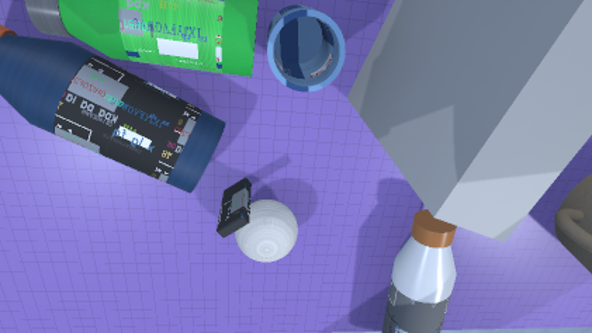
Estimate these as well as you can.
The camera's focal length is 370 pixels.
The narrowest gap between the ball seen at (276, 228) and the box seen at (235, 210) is 5mm.
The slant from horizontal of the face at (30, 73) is 33°.
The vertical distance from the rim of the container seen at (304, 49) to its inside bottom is 52mm.
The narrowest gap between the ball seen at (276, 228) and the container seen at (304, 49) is 84mm.
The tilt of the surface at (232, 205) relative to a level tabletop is 90°.
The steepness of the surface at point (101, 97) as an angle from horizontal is 35°.
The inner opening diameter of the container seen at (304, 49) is 31mm.
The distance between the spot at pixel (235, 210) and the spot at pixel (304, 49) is 104mm.
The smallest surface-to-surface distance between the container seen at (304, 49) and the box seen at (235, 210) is 79mm.
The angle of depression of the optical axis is 64°.
